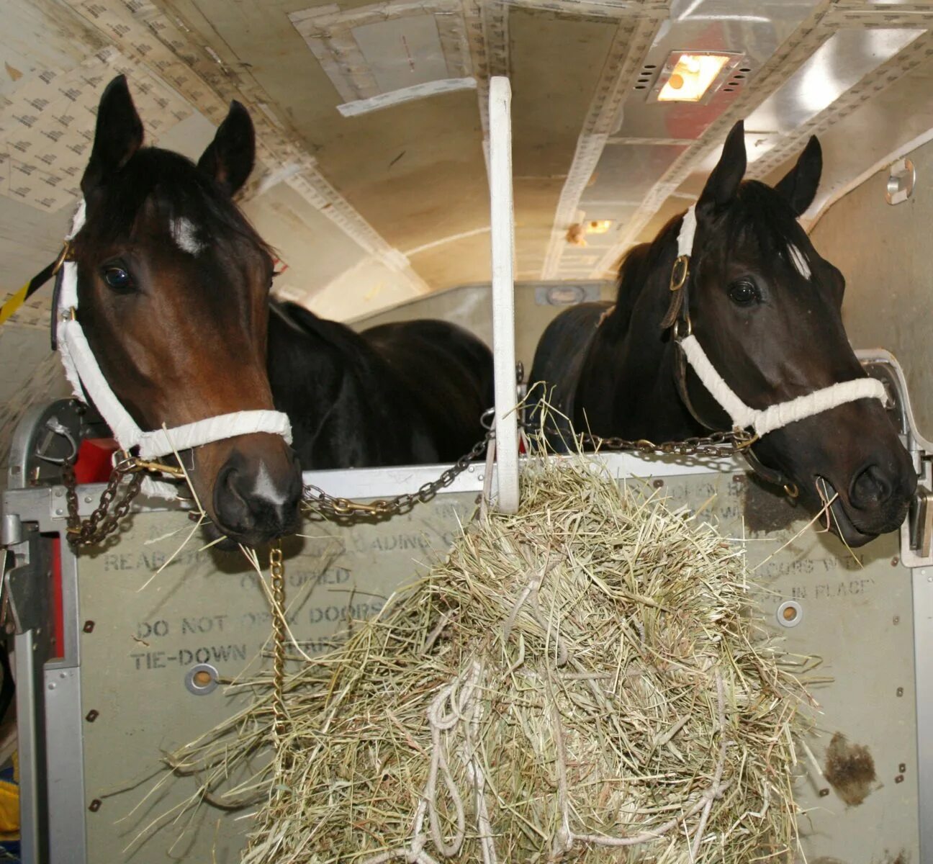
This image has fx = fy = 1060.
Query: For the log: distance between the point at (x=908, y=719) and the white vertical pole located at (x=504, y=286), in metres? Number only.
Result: 1.550
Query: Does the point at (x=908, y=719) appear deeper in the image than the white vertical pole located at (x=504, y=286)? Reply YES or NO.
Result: YES.
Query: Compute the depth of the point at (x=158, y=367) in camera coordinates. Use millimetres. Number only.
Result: 2226
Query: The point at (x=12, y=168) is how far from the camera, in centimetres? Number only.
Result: 280.3
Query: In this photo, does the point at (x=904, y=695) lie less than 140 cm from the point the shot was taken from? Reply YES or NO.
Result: NO.
